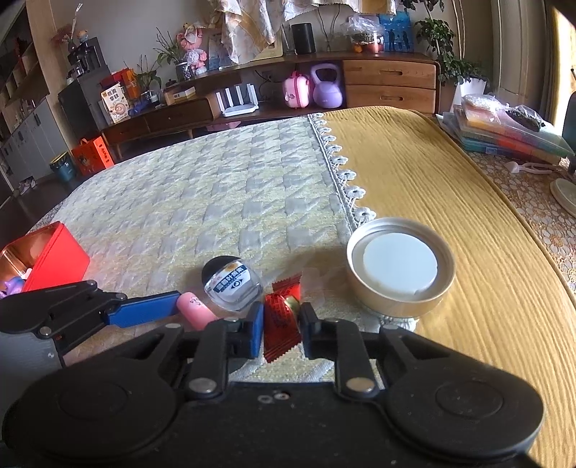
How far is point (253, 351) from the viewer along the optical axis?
0.096 m

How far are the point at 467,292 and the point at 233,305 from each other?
168 millimetres

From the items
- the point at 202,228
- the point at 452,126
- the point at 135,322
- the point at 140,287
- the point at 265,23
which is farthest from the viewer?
the point at 265,23

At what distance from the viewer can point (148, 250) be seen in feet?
0.835

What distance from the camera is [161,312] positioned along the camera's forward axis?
16.6cm

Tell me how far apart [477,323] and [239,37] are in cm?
180.9

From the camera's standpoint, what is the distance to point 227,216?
0.265 m

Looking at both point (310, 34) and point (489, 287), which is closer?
point (489, 287)

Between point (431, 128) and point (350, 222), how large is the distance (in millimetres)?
253

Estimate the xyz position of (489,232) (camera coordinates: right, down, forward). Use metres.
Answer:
(0.187, -0.012, 0.190)

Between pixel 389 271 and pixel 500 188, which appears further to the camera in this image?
pixel 500 188

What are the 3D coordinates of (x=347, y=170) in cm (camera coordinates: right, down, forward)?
(7.2, -8.5, 28.6)

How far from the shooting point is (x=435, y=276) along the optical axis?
0.499 feet

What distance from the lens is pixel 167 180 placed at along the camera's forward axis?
356mm

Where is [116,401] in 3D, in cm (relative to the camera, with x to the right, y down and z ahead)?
(-3.7, 3.5, 4.4)

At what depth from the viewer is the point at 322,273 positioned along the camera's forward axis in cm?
19.6

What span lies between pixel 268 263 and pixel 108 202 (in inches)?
12.49

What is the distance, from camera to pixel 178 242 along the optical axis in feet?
0.829

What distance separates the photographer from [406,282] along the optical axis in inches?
6.04

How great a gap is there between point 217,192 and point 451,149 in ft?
1.010

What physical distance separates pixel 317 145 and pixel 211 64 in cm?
171.1

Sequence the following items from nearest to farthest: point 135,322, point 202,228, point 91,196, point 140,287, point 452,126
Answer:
1. point 135,322
2. point 140,287
3. point 202,228
4. point 452,126
5. point 91,196

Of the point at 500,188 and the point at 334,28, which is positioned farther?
the point at 334,28
